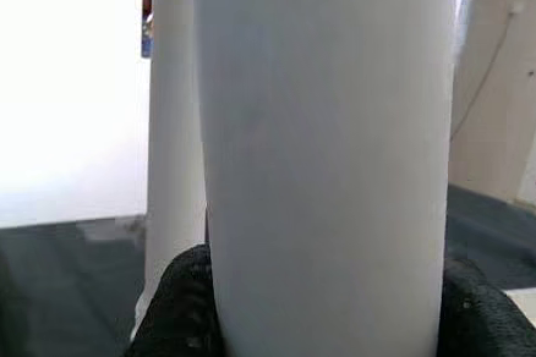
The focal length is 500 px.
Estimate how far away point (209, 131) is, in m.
0.066
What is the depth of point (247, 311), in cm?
6.6
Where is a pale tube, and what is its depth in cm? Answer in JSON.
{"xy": [324, 40], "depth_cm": 5.5}
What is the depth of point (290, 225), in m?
0.061
